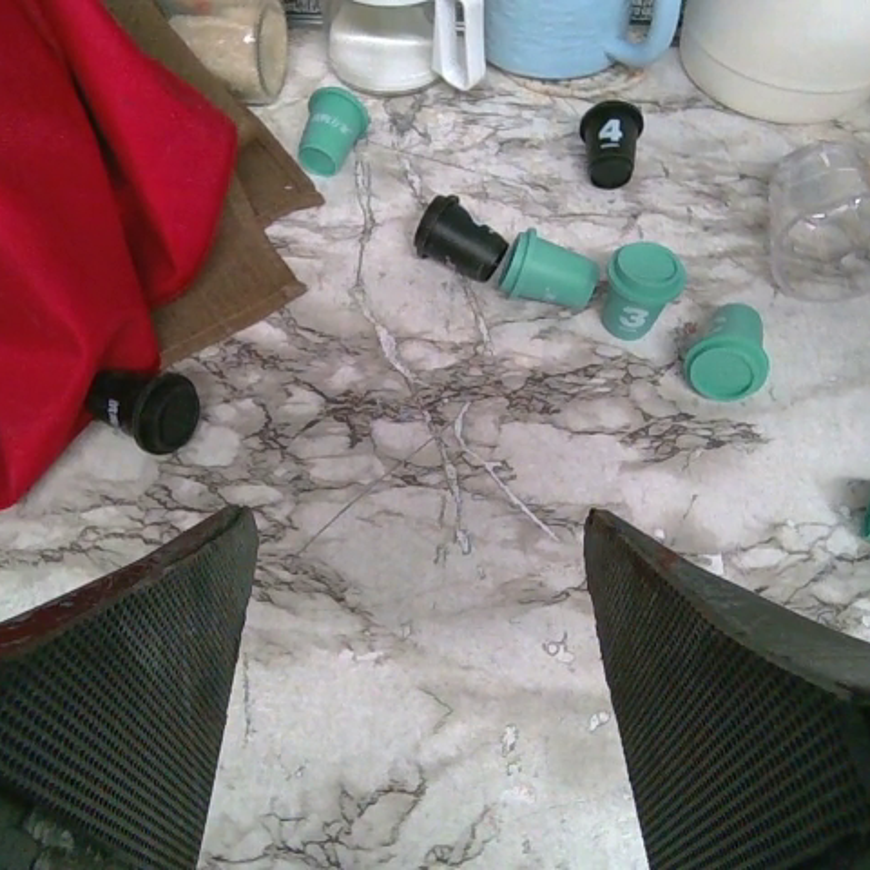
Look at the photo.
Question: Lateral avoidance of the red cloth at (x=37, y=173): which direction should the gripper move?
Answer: right

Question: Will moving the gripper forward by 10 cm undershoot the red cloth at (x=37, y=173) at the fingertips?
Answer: yep

